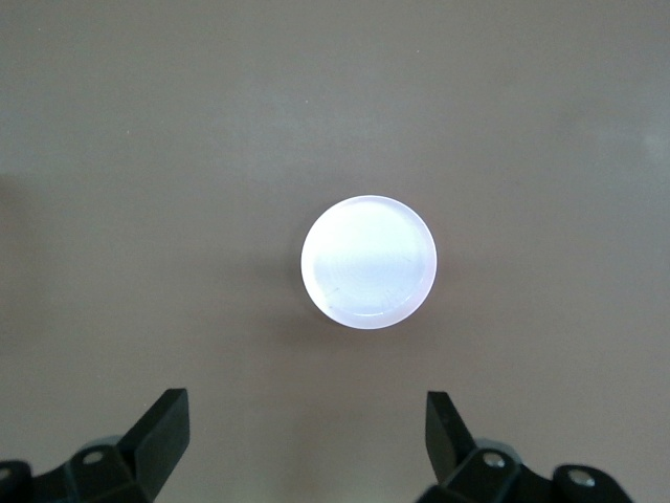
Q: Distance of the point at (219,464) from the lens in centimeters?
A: 60.9
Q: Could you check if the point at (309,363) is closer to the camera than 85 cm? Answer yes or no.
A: yes
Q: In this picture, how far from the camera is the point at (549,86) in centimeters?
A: 54.2
